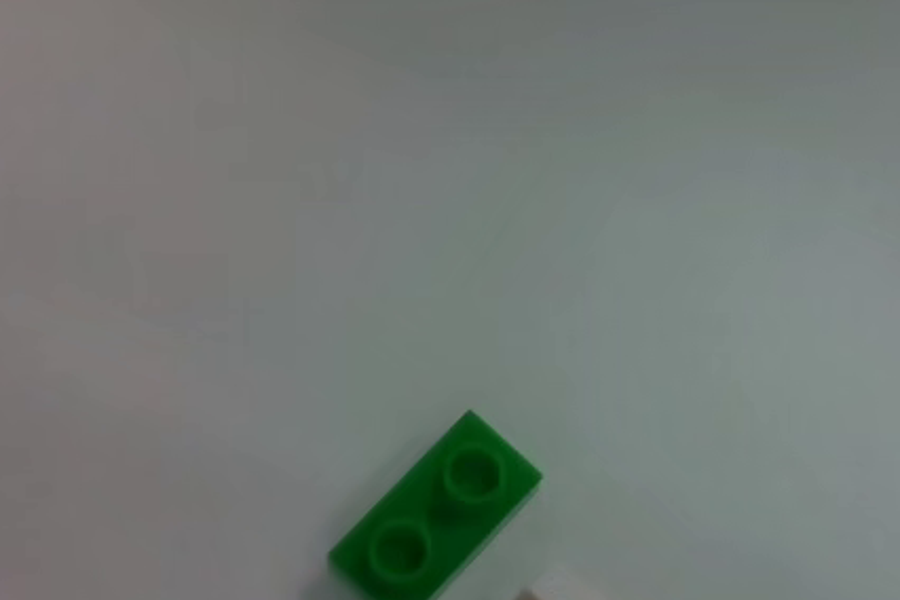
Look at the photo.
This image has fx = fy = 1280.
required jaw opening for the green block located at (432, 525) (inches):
0.6
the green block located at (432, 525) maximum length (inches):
1.2
